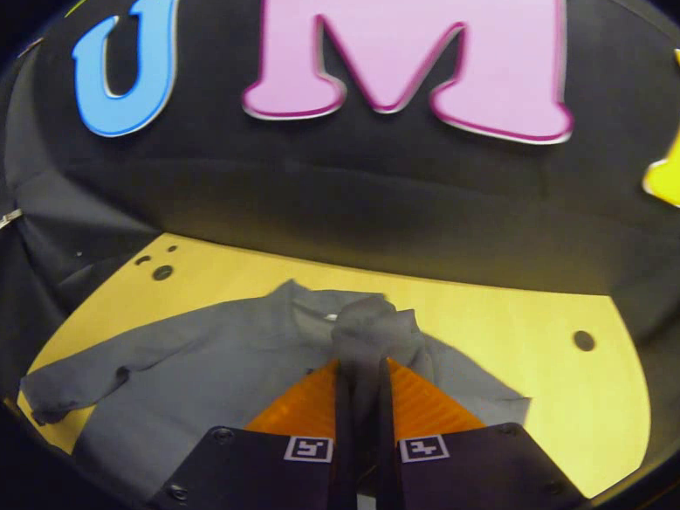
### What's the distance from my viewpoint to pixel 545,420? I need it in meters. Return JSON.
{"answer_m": 0.204}

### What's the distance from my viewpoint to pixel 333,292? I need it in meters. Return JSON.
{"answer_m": 0.404}

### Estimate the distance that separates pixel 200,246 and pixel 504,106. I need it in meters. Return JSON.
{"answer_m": 0.585}

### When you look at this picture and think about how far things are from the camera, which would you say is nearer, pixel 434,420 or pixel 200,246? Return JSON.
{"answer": "pixel 434,420"}

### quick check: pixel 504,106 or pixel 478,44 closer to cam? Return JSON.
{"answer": "pixel 478,44"}

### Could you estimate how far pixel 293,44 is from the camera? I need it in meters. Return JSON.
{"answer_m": 0.177}

